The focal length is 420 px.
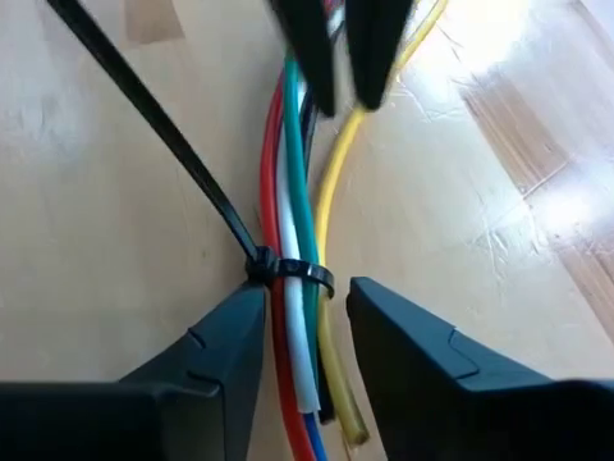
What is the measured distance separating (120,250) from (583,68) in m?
0.187

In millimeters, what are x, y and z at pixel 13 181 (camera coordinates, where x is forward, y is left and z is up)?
(112, 83, 14)

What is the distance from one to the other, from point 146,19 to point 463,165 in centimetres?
12.1

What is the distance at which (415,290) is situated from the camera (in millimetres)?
124

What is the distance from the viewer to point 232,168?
0.417 feet

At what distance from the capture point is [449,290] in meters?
0.126

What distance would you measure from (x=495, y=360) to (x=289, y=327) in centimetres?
4.7

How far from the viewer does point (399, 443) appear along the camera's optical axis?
7.7 centimetres

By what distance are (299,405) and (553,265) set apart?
93mm

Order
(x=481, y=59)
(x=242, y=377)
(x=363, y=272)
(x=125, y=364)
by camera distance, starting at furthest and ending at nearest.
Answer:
(x=481, y=59)
(x=363, y=272)
(x=125, y=364)
(x=242, y=377)

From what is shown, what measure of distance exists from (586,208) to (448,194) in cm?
4.9

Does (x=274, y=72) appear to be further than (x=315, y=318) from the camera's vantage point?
Yes

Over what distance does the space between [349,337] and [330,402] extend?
0.070 feet

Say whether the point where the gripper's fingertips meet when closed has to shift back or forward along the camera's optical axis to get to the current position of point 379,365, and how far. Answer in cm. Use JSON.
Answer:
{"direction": "back", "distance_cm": 2.4}

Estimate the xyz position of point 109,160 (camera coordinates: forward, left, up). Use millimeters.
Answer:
(120, 59, 21)

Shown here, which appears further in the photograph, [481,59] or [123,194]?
[481,59]

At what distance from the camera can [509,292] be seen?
0.423ft

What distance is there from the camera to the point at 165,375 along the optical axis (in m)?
0.058

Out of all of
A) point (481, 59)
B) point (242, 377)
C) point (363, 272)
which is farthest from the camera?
point (481, 59)

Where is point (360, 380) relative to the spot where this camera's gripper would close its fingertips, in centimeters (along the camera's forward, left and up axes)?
(0.3, -1.0, -2.2)

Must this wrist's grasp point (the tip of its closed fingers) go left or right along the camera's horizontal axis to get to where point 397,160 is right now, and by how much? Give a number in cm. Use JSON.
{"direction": "right", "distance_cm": 2.6}

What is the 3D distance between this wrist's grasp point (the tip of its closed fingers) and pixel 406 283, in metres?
0.029

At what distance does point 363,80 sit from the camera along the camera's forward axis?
0.084 metres

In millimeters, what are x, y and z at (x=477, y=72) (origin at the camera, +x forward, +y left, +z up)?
(160, -64, 60)

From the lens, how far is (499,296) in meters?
0.128

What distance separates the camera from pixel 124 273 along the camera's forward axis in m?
0.110

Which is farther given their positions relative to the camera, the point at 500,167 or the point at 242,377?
the point at 500,167
